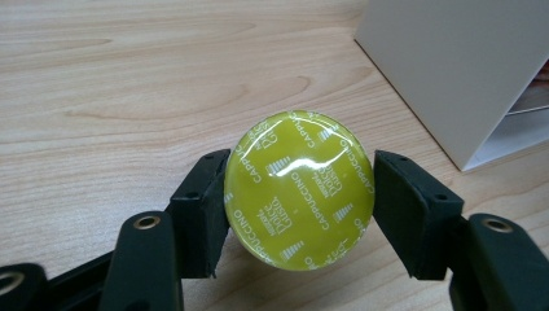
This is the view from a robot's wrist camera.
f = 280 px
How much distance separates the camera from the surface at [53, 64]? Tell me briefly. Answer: I'd say 16.2 centimeters.
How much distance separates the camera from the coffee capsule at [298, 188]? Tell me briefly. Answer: I'd say 8.2 centimeters.
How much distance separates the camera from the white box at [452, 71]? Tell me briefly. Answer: I'd say 15.0 centimeters.
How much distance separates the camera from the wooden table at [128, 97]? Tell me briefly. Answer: I'd say 15.7 centimeters.
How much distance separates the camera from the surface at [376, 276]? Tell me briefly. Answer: I'd say 12.4 centimeters.
